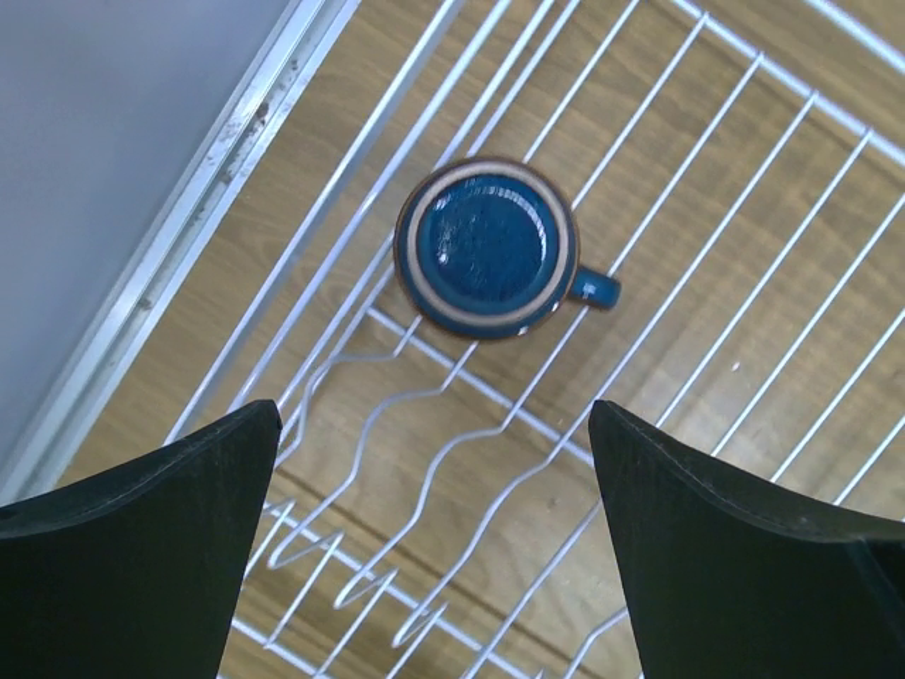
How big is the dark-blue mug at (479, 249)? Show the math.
True span ~ 5.8 cm
Endpoints: (397, 274), (573, 223)
Span in pixels = sqrt((573 - 397)**2 + (274 - 223)**2) = 183 px
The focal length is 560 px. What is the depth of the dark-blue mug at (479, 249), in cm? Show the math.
Depth = focal length * true span / span in pixels = 560 * 5.8 / 183 = 17.7 cm
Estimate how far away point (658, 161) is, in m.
0.267
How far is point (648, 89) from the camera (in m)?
0.263
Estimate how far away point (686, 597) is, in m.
0.089
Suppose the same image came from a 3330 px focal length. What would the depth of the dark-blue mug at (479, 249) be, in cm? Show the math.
Depth = focal length * true span / span in pixels = 3330 * 5.8 / 183 = 105.5 cm
